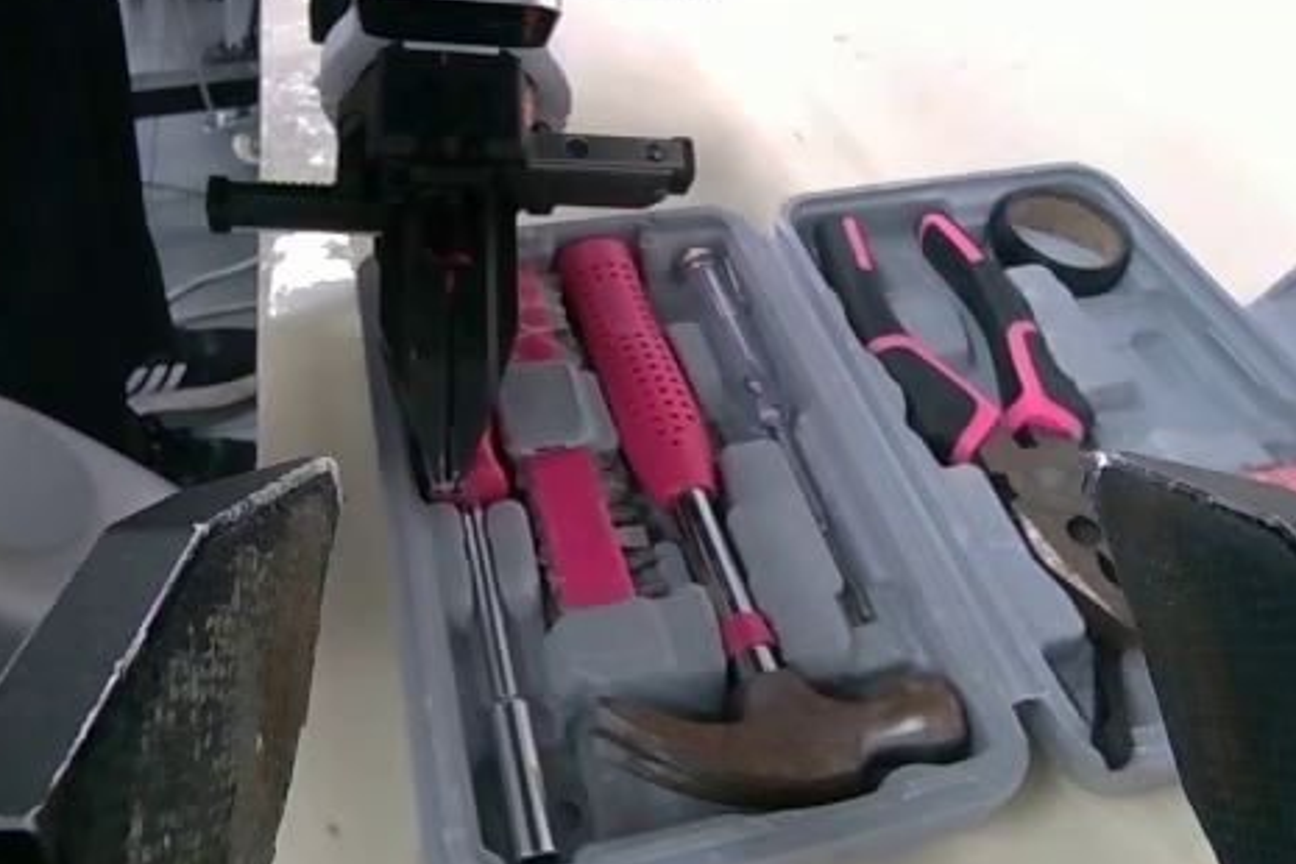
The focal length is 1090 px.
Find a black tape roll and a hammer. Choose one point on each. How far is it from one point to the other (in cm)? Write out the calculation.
Black tape roll: pixel (1091, 257), depth ≈ 33.7 cm
Hammer: pixel (792, 745), depth ≈ 22.4 cm
Offset in the image plane ≈ 16.3 cm
Depth offset = 33.7 - 22.4 = 11.3 cm
Total distance = √(offset in the image plane² + depth offset²) = √(16.3² + 11.3²) = 19.8 cm
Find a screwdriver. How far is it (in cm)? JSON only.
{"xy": [706, 271], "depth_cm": 33.6}
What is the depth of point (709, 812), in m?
0.220
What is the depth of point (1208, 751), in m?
0.082
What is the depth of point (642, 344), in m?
0.298
